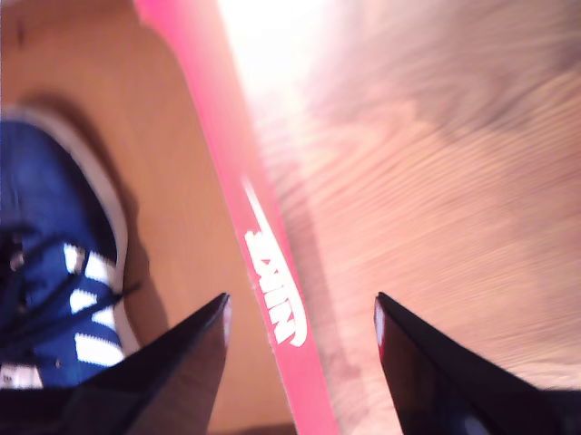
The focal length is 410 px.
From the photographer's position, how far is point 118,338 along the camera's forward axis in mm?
271

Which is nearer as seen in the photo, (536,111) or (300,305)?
(536,111)

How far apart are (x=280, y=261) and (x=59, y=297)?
13.8cm

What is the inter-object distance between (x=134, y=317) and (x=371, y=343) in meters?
0.179

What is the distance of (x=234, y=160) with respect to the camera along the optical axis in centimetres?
28.1

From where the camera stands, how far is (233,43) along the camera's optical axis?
0.265 meters

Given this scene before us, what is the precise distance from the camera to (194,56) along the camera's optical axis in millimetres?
270

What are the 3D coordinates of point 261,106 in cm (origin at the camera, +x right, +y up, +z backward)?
(-2.2, 7.3, -27.2)

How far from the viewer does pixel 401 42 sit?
0.250 m

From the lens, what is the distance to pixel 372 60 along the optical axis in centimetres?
25.5

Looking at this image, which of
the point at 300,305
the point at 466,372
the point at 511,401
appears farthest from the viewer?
the point at 300,305

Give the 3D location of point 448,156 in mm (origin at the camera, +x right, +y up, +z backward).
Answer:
(96, 39, -261)

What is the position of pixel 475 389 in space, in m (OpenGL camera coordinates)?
(0.033, -0.032, -0.077)

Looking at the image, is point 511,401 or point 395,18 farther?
point 395,18

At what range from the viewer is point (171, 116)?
0.278 m

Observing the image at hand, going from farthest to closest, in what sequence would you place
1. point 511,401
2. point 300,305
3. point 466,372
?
point 300,305 → point 466,372 → point 511,401

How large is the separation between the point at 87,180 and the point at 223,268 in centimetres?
10.7

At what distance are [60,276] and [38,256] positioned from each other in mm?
17

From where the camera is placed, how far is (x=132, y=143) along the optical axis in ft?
0.945

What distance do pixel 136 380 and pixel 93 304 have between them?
7.87 inches

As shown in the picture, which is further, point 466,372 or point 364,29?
point 364,29

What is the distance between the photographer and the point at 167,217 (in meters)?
0.295

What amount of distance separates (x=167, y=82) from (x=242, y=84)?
1.97 inches
